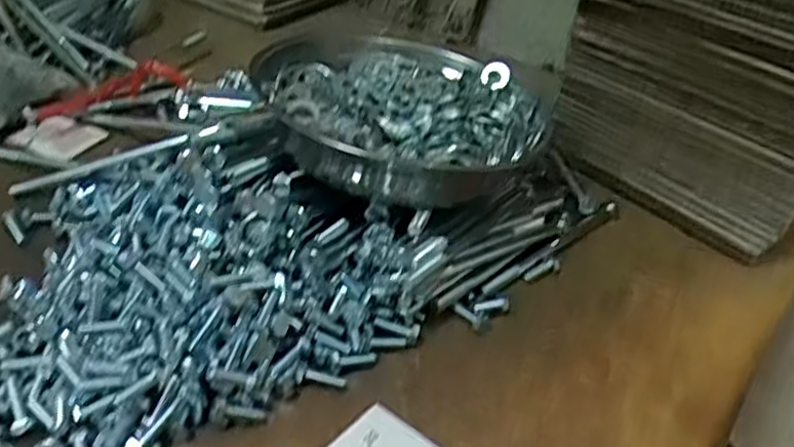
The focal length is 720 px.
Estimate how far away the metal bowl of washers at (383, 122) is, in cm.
53.7
